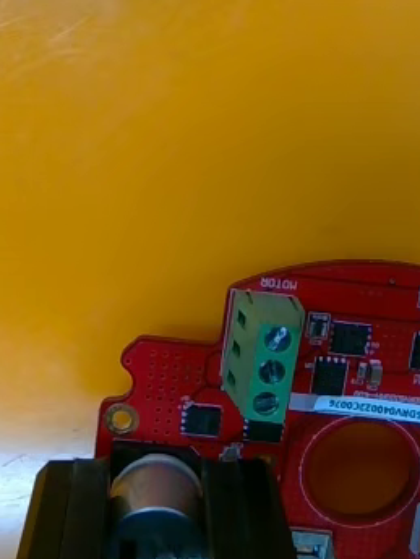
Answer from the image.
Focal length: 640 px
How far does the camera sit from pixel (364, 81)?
4.2 in.
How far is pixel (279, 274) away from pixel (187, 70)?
1.6 in.
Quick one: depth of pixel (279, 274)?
4.6 in.
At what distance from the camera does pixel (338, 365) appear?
4.6 in.
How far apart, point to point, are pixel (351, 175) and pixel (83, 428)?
2.7 in.
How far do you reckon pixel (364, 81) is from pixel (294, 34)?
0.6 in.
